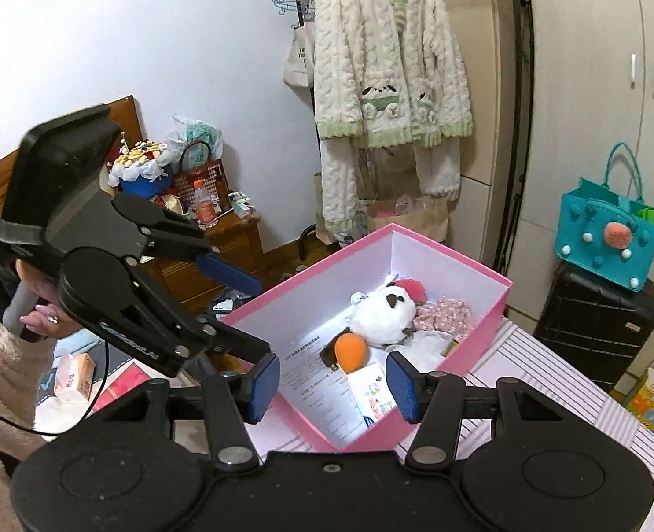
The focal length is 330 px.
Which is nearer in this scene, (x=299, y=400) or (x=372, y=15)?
(x=299, y=400)

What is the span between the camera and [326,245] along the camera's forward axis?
177.7cm

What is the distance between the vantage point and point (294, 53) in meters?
1.169

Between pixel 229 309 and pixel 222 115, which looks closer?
pixel 229 309

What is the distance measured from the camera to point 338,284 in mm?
444

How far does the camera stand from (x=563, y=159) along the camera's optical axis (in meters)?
0.737

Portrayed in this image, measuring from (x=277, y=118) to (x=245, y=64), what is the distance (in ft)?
0.973

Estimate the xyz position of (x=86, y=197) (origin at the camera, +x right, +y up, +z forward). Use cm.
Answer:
(-14.5, 4.4, 15.6)

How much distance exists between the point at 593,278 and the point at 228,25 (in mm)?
1518

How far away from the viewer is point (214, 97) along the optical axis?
3.757 feet

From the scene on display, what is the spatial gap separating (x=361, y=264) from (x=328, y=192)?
2.012 ft

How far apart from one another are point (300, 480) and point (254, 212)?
44.95 inches

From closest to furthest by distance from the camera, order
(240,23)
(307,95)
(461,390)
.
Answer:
(461,390) < (240,23) < (307,95)

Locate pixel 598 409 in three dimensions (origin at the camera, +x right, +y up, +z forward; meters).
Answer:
(0.347, -0.177, 0.279)

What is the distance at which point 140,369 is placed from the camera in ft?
2.246

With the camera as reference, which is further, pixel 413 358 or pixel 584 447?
pixel 413 358

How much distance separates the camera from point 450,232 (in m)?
1.359

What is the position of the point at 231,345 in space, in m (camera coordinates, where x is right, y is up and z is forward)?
(-0.057, -0.046, 0.185)

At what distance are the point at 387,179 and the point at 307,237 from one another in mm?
528

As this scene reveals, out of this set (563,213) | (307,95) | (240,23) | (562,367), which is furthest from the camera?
(307,95)

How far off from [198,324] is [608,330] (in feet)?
3.119

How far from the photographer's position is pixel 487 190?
111.6 centimetres

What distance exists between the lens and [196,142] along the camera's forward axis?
1.087m
